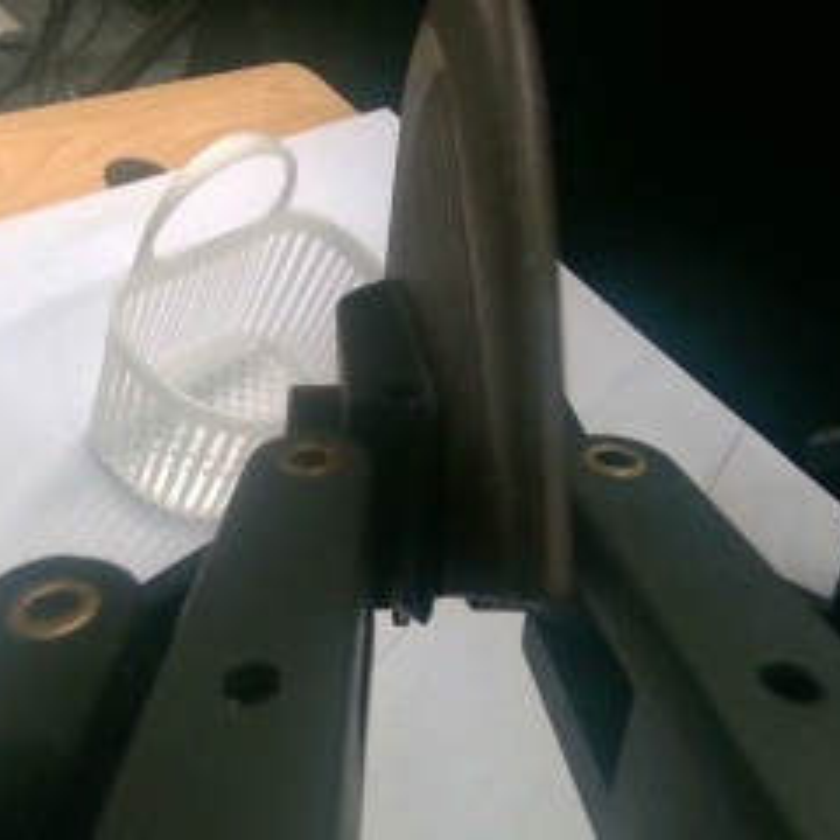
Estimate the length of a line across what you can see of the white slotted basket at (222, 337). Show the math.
Actual size ≈ 15.6 cm
Edge pixels: (154, 500), (297, 173)
Size in the image = √((297 − 154)² + (500 − 173)²) = 357 px
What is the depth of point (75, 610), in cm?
6.3
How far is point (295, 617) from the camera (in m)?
0.061
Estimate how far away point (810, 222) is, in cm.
71.6
